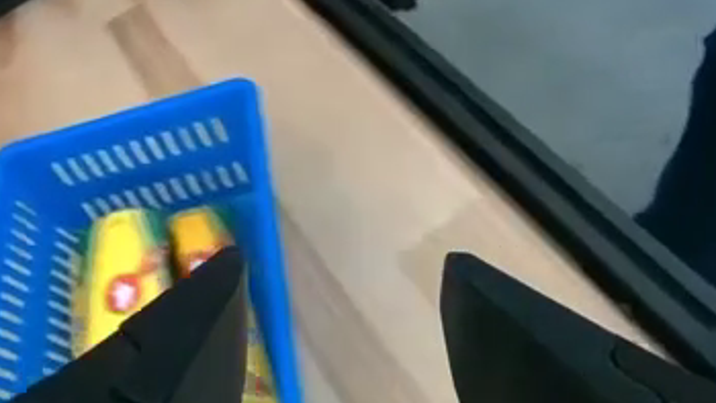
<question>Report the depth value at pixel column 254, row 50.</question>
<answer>34.5cm</answer>
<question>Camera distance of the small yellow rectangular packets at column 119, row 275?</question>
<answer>23.8cm</answer>
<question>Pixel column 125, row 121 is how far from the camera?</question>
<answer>26.6cm</answer>
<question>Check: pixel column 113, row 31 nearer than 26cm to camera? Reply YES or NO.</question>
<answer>NO</answer>
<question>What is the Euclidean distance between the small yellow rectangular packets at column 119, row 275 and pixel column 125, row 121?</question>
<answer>6.7cm</answer>
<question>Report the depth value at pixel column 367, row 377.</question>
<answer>24.2cm</answer>
